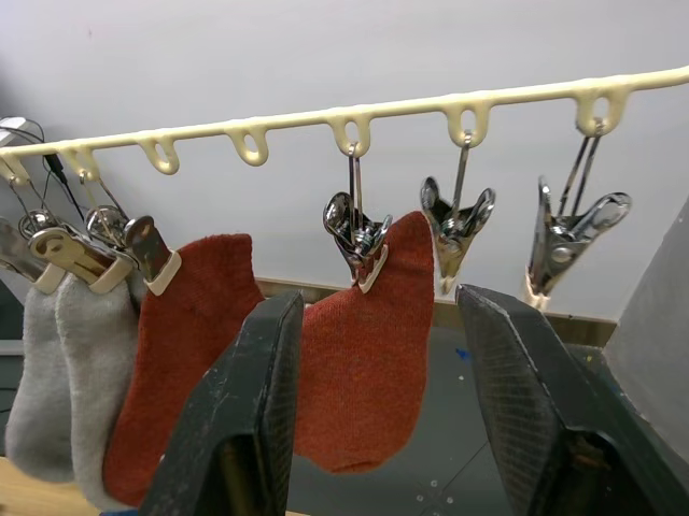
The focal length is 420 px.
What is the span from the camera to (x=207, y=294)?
214 millimetres

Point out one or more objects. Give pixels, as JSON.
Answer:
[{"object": "grey socks", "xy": [48, 376]}]

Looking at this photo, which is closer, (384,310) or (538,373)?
(538,373)

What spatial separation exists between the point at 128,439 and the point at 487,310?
19.5 centimetres

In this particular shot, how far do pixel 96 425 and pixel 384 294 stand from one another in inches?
6.11

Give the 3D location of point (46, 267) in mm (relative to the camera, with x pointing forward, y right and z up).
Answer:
(189, -136, -4)

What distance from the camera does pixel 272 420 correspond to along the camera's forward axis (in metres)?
0.07

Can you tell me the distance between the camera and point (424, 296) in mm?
199

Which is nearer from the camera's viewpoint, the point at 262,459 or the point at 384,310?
the point at 262,459

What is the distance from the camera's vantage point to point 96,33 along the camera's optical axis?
84.7 centimetres

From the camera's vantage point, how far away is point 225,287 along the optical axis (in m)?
0.22

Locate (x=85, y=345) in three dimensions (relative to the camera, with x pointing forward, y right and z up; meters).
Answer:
(0.198, -0.124, -0.041)

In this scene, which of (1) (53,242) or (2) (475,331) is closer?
(2) (475,331)

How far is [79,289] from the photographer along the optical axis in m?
0.19

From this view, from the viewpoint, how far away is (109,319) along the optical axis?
20.1cm

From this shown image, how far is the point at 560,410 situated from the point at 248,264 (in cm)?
18.1

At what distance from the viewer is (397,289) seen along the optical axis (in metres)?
0.20

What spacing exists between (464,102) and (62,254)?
0.597ft
